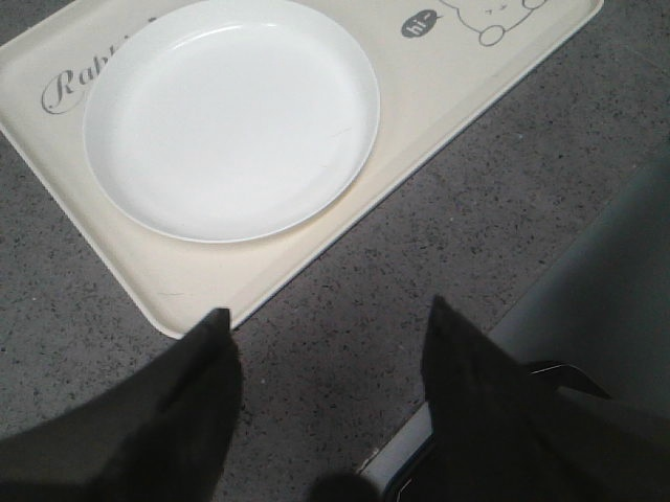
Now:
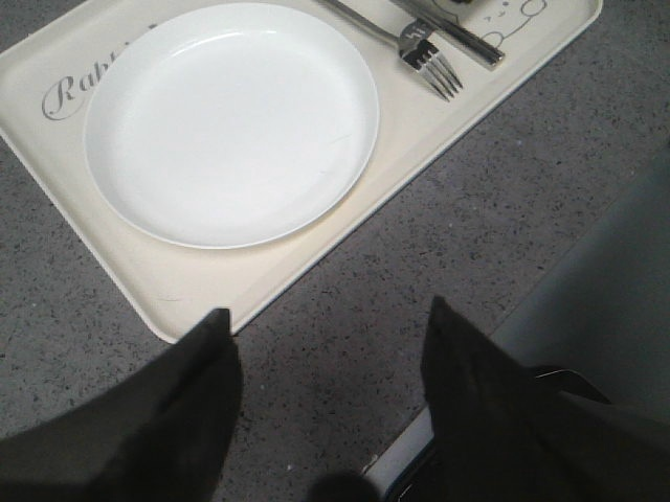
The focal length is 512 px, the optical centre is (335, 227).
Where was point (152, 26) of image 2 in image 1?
[152, 19]
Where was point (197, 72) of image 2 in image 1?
[197, 66]
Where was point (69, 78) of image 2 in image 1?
[69, 72]
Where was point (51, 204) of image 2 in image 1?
[51, 198]
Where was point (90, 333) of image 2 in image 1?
[90, 327]
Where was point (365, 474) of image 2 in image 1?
[366, 468]
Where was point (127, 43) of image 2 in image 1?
[126, 36]
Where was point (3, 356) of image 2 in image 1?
[3, 350]
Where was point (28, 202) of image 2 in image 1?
[28, 196]
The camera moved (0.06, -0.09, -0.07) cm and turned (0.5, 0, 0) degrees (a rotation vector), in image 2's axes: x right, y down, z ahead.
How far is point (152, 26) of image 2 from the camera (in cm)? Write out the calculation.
In image 1: (152, 19)
Lens distortion: small
Without the rotation = (152, 19) rotated by (-0.5, 0, 0) degrees = (153, 24)
Parallax in y = 24 - 26 = -2 px, too small to triangulate
Depth by eye ≈ 38.1 cm
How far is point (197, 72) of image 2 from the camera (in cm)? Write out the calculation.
In image 1: (197, 66)
Lens distortion: small
Without the rotation = (197, 66) rotated by (-0.5, 0, 0) degrees = (197, 71)
Parallax in y = 71 - 72 = -1 px, too small to triangulate
Depth by eye ≈ 35.7 cm
